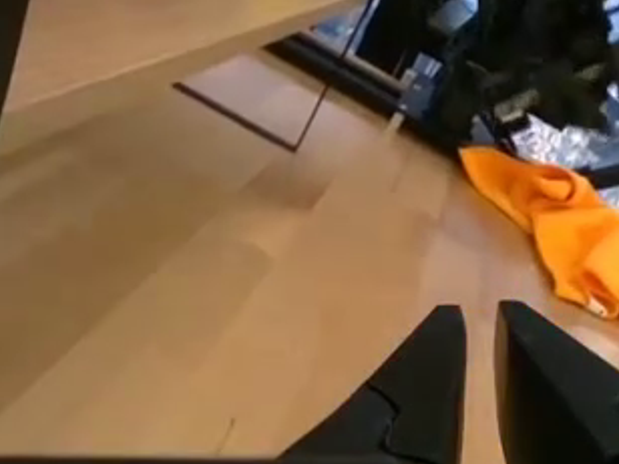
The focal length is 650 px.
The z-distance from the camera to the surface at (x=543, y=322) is 91 mm.
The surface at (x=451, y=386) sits 73 mm from the camera.
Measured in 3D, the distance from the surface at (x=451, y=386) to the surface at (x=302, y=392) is 260 mm.
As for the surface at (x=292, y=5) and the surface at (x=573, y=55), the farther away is the surface at (x=573, y=55).
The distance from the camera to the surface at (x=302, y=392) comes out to 325 mm.
